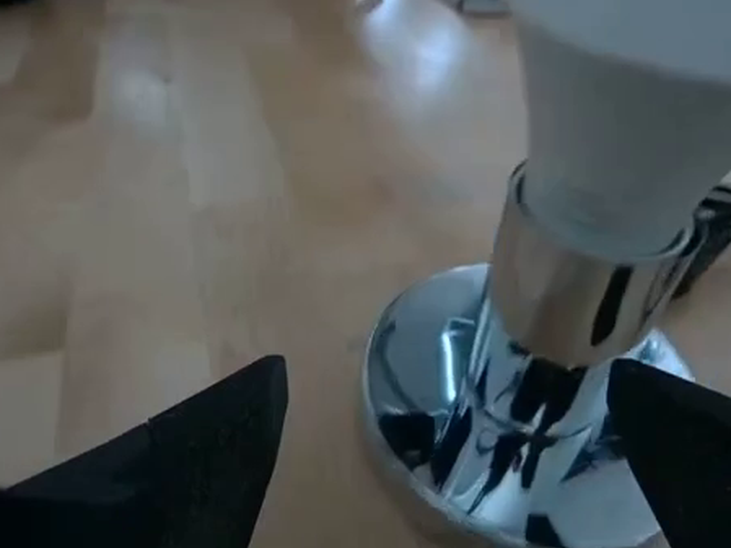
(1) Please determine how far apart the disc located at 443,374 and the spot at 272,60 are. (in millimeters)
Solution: My estimate is 274 millimeters.
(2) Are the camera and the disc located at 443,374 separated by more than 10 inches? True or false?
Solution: false
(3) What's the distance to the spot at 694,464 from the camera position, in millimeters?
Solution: 77 millimeters, roughly.
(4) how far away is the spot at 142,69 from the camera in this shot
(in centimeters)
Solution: 33.0 centimeters from the camera.
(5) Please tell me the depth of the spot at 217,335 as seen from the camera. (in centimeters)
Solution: 17.9 centimeters, roughly.
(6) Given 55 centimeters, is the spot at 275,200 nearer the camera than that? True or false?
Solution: true
